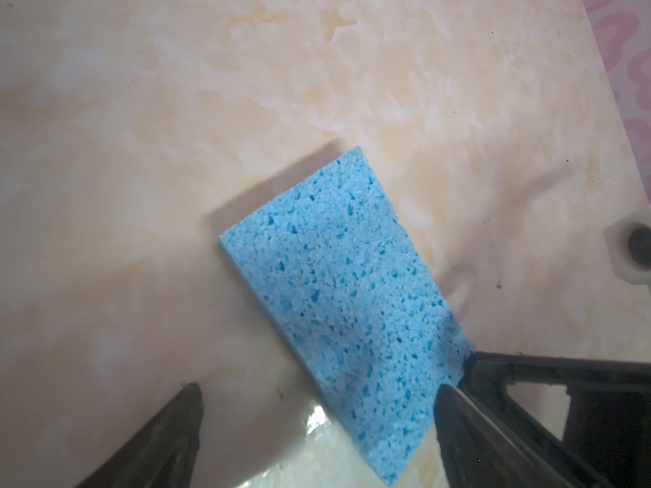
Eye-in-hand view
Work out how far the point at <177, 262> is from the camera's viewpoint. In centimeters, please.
10
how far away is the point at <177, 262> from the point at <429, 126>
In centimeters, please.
16
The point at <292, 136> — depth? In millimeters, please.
129
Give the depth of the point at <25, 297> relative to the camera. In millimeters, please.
80
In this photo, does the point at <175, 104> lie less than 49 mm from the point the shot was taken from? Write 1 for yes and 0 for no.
0
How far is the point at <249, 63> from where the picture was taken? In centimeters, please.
12
